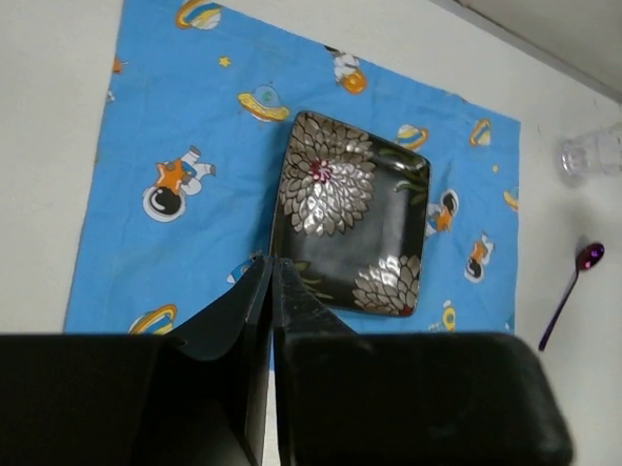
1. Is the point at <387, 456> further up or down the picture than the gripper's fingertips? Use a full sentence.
In the picture, the point at <387, 456> appears further down.
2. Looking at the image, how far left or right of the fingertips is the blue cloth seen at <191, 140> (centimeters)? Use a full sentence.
Centering the tool tip on the blue cloth seen at <191, 140> calls for a sideways translation of 8.5 cm to the left.
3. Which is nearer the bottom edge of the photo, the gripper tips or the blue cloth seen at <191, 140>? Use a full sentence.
The gripper tips are nearer the bottom of the photo than the blue cloth seen at <191, 140>.
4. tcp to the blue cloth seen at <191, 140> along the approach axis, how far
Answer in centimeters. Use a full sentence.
In the gripper's forward direction, the gap from the tips to the blue cloth seen at <191, 140> measures 22.3 cm.
